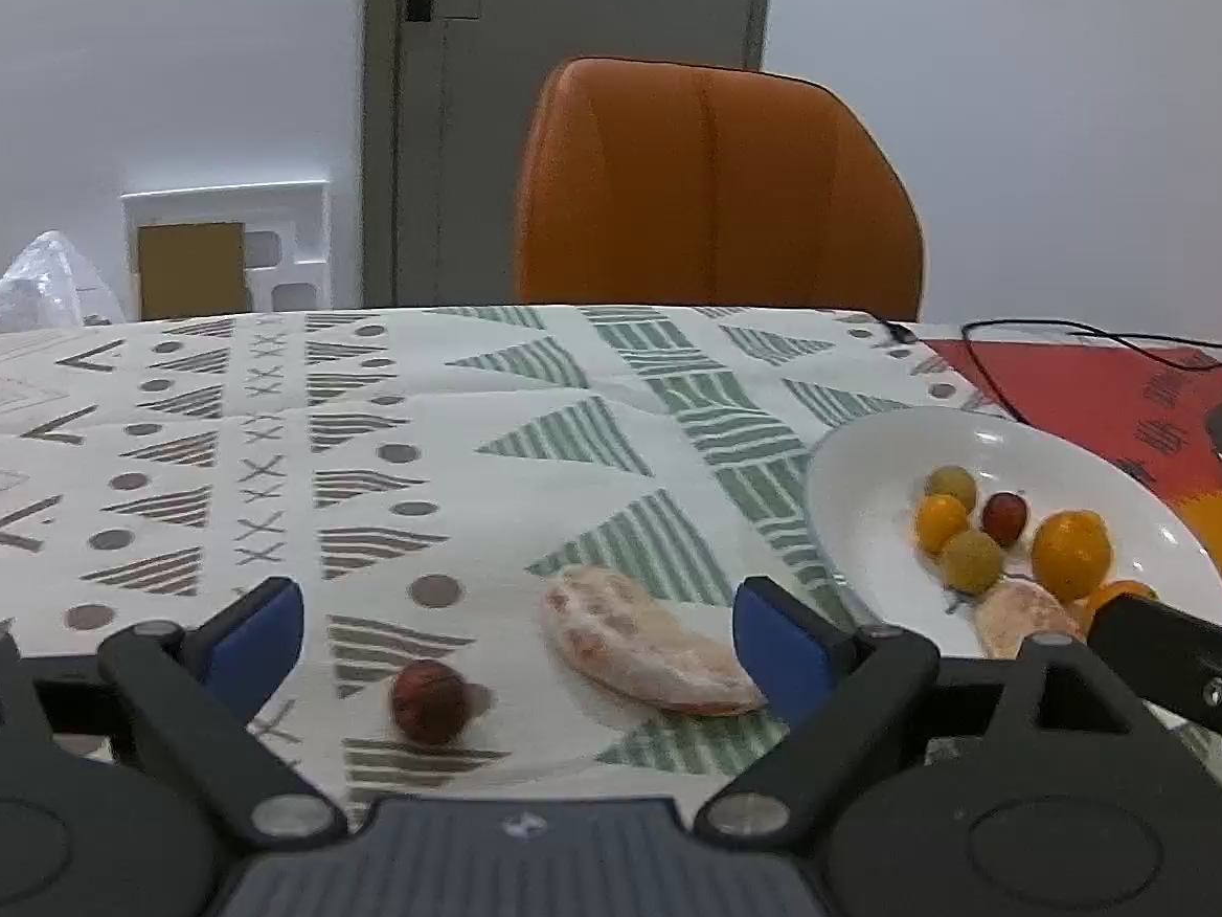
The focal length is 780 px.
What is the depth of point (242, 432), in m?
0.36
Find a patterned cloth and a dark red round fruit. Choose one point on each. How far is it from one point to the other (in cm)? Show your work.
Patterned cloth: at (57, 490), depth ≈ 30.4 cm
Dark red round fruit: at (428, 693), depth ≈ 21.3 cm
Gap across the image ≈ 18.7 cm
Depth gap = 30.4 - 21.3 = 9.1 cm
Distance = √(gap across the image² + depth gap²) = √(18.7² + 9.1²) = 20.8 cm
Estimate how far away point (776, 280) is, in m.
0.82
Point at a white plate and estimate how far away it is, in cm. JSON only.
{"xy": [864, 481], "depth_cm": 31.3}
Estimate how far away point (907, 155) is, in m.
1.18
